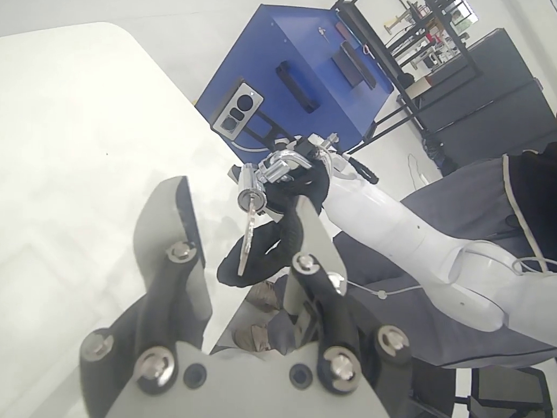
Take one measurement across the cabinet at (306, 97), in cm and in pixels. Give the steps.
Actual span: about 41.0 cm
Edge pixels: (231, 48), (363, 135)
Span in pixels = sqrt((363 - 231)^2 + (135 - 48)^2) = 158 px
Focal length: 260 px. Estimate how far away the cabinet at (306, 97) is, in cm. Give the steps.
Distance = focal length * actual span / span in pixels = 260 * 41.0 / 158 = 67.5 cm
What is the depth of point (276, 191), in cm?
19.6
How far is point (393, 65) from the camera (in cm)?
155.2
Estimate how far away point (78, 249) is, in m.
0.340
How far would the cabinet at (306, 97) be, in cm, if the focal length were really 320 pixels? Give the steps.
Distance = focal length * actual span / span in pixels = 320 * 41.0 / 158 = 83.0 cm
